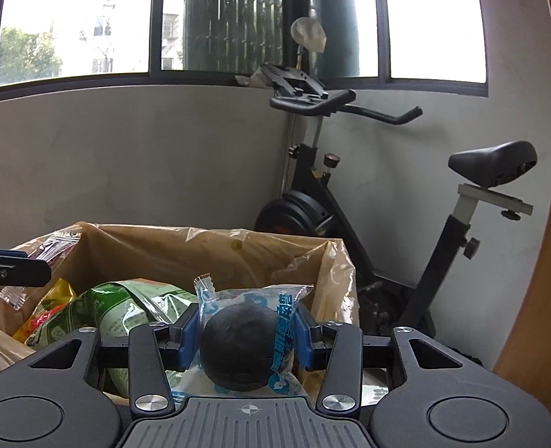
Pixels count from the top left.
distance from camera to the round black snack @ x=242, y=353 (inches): 4.5
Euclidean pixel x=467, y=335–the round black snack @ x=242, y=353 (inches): 45.8
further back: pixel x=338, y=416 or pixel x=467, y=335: pixel x=467, y=335
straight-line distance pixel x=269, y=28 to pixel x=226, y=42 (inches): 11.5
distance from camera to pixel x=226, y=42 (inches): 55.0
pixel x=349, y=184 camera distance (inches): 52.3
